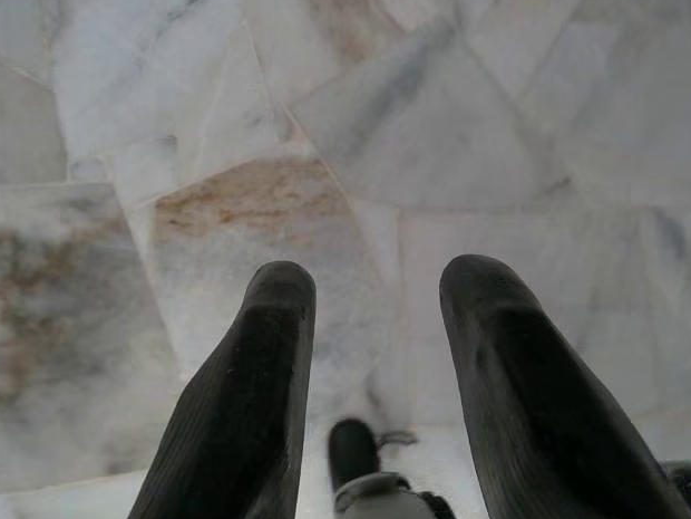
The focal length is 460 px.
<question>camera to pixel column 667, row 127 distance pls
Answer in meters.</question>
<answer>Maybe 0.809 m.</answer>
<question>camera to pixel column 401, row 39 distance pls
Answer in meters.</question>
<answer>Maybe 0.745 m.</answer>
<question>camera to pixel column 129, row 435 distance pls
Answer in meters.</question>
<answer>Maybe 0.623 m.</answer>
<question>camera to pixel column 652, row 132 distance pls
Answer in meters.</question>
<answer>Maybe 0.802 m.</answer>
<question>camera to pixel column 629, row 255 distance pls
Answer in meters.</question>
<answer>Maybe 0.711 m.</answer>
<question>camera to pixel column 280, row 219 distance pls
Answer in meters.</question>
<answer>Maybe 0.682 m.</answer>
